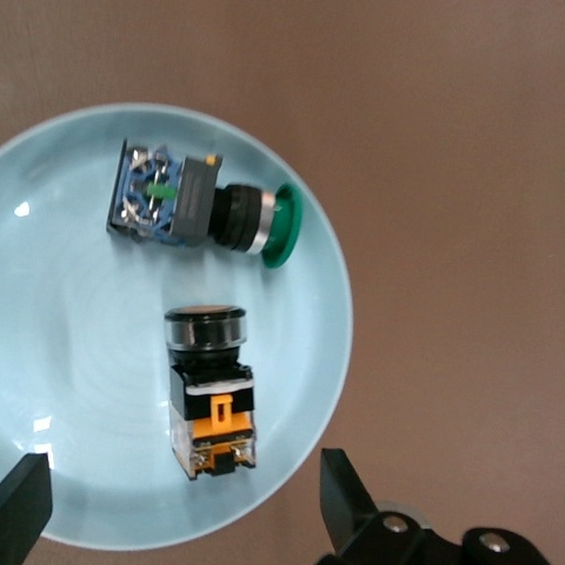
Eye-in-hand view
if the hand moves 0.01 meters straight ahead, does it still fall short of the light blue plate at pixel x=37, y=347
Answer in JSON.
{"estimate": true}
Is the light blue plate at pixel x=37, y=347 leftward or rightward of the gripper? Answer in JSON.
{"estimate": "left"}
